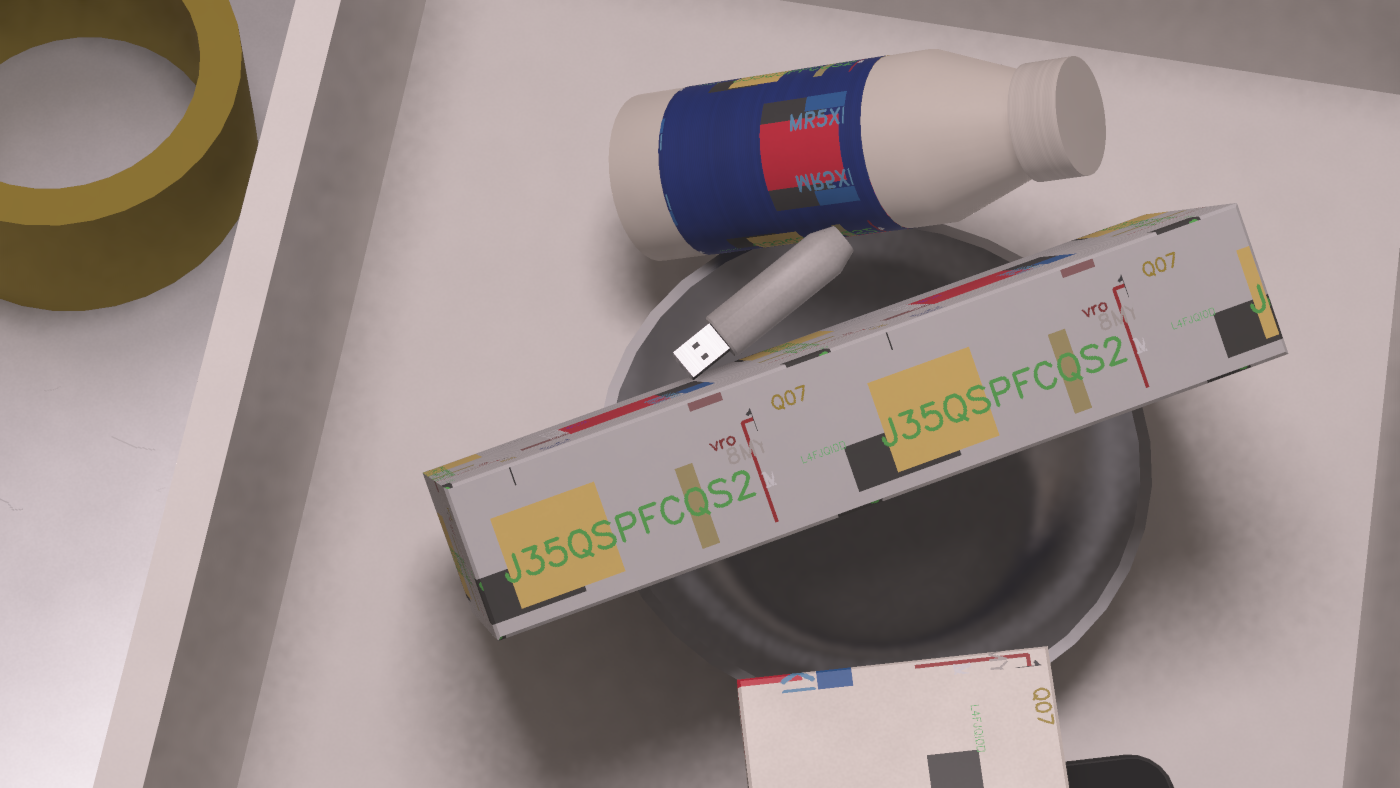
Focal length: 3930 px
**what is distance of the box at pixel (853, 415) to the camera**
91 cm or so.

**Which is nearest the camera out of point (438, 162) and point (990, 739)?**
The closer one is point (990, 739).

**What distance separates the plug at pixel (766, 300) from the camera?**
The camera is 97 cm from the plug at pixel (766, 300).

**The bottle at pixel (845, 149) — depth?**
Around 98 cm.

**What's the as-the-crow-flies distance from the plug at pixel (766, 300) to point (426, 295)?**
Estimated: 13 cm.

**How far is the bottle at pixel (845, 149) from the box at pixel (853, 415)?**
Straight line: 10 cm.

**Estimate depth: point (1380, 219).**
It's about 108 cm away.

